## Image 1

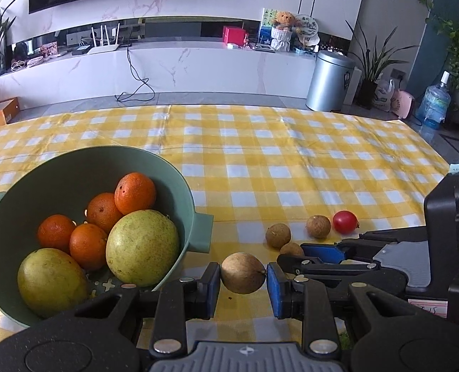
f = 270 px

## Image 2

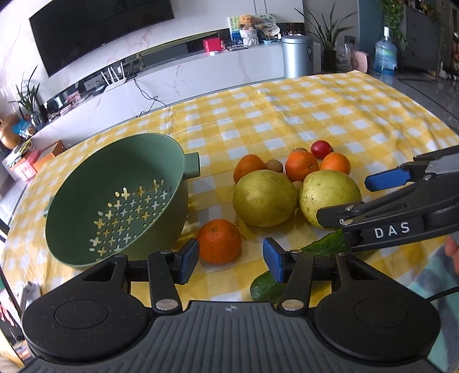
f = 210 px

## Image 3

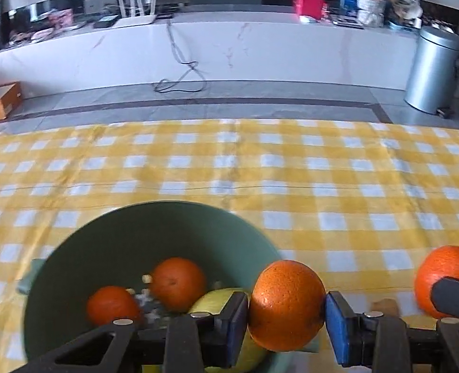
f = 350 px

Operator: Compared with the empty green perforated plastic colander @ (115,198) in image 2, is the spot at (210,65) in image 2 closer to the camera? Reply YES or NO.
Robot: NO.
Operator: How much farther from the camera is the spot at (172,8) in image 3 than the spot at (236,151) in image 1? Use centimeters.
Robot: 125.0 centimeters.
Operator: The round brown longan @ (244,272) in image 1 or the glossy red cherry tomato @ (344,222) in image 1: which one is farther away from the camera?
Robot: The glossy red cherry tomato.
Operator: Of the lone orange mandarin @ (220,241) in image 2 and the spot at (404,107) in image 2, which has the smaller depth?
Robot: The lone orange mandarin @ (220,241) in image 2.
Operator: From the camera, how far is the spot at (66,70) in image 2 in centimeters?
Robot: 124.3 centimeters.
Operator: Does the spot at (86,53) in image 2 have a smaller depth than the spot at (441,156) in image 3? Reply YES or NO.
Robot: NO.
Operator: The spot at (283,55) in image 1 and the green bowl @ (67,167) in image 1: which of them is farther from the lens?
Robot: The spot at (283,55) in image 1.
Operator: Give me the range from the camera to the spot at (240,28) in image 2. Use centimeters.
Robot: 141.1 centimeters.
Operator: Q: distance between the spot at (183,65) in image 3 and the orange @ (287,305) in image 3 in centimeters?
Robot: 162.9 centimeters.
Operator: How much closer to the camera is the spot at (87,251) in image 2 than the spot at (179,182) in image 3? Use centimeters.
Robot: 21.3 centimeters.
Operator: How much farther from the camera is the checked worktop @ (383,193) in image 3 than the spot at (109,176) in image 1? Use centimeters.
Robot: 14.9 centimeters.
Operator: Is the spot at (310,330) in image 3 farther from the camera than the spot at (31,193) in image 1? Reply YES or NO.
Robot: NO.
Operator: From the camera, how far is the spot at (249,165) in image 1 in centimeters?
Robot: 38.6 centimeters.
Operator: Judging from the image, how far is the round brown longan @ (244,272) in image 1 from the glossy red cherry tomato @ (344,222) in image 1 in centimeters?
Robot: 19.8 centimeters.
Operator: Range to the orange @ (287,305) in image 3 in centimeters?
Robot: 14.1 centimeters.
